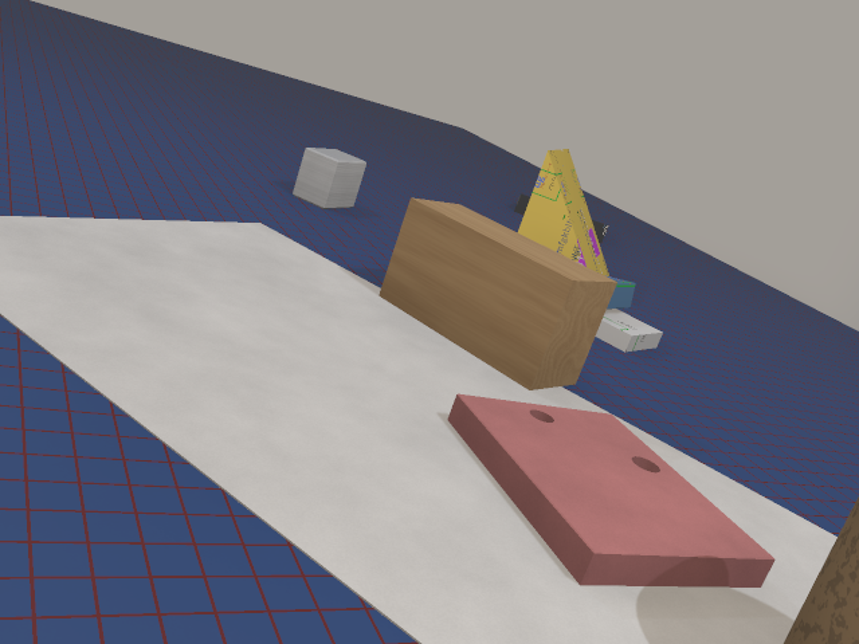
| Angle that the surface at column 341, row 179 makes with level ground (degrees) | 90° |
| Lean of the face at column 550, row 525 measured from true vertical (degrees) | 0° |
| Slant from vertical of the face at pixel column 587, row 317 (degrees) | 0° |
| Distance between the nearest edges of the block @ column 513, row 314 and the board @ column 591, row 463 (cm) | 5 centimeters |
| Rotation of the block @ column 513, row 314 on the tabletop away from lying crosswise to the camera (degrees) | 44° |
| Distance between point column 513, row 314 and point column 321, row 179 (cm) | 30 centimeters |
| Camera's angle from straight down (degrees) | 73° |
